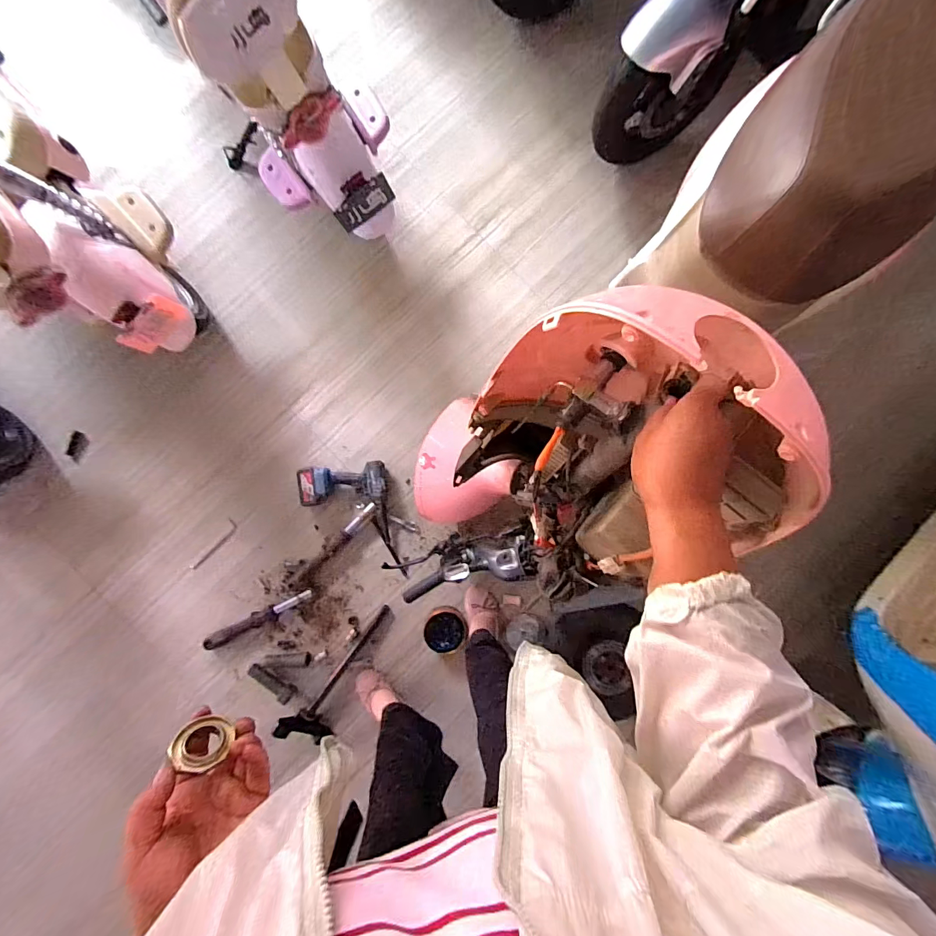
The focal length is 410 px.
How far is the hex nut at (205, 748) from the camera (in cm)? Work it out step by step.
Opposite edges: (168, 745), (232, 744)
True span parallel to the image plane ≈ 5.3 cm
Apparent span = √((232 − 168)² + (745 − 744)²) = 64 px
Distance = focal length × true span / apparent span = 410 × 5.3 / 64 = 34.0 cm
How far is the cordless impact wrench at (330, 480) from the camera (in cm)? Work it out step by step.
Opposite edges: (298, 489), (389, 480)
True span parallel to the image plane ≈ 27.0 cm
Apparent span = √((389 − 298)² + (489 − 480)²) = 91 px
Distance = focal length × true span / apparent span = 410 × 27.0 / 91 = 121.6 cm
